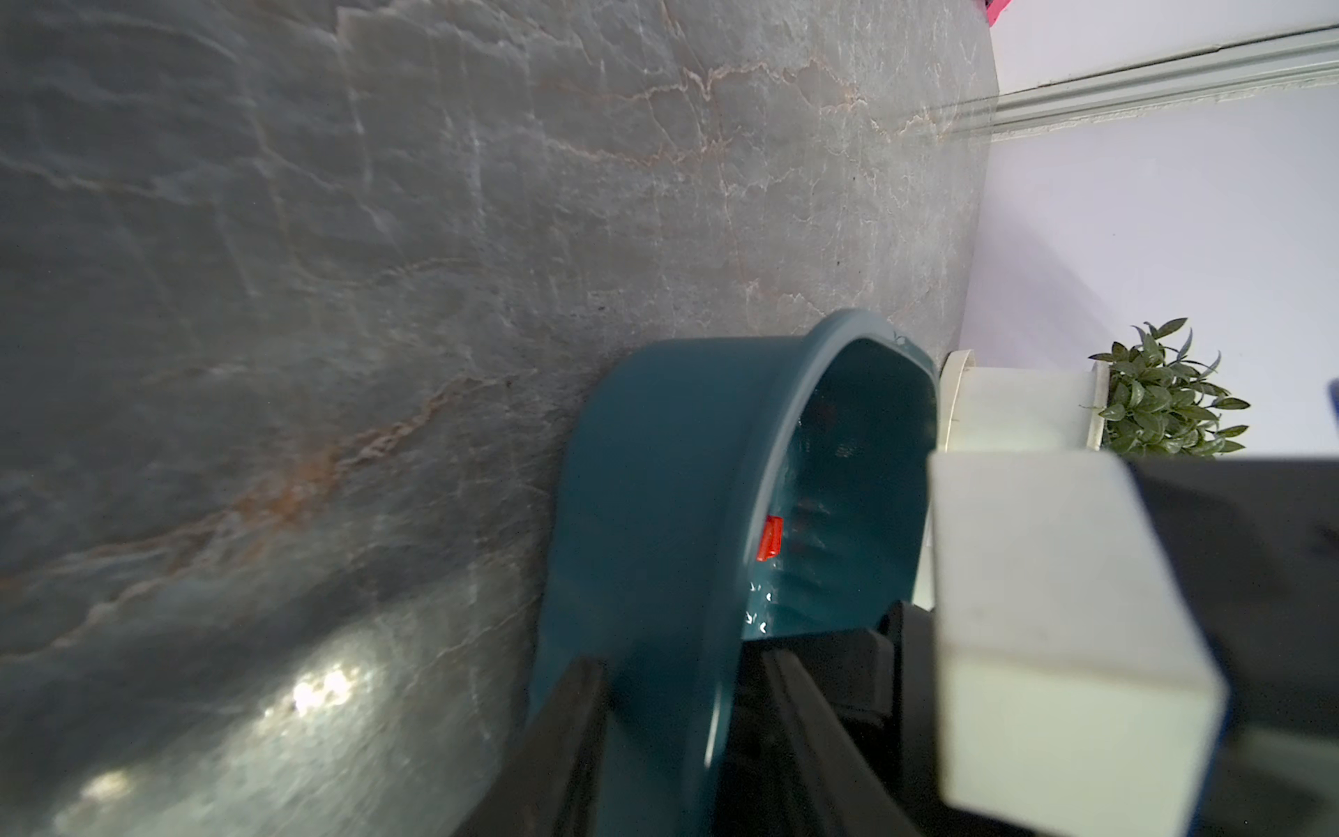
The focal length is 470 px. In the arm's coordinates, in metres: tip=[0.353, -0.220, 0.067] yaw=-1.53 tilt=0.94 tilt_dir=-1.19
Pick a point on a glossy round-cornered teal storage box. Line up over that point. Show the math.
Glossy round-cornered teal storage box: pixel (727, 431)
Where the gripper would land: (577, 623)
Error right in the picture ≈ 0.013 m
Error up in the picture ≈ 0.047 m
Picture right, in the arm's axes = (cos(yaw), sin(yaw)) = (cos(-1.53), sin(-1.53)) = (0.041, -0.999)
Picture up, in the arm's axes = (-sin(yaw), cos(yaw)) = (0.999, 0.041)
Move = error right × picture right + error up × picture up = 0.013 × (0.041, -0.999) + 0.047 × (0.999, 0.041) = (0.047, -0.011) m
Target = tip + move = (0.353, -0.220) + (0.047, -0.011) = (0.400, -0.231) m
Distance to move = √(0.047² + (-0.011)²) = 0.048 m
Lined up before the move (within 0.02 m)? 0.048 ≥ 0.02, so no
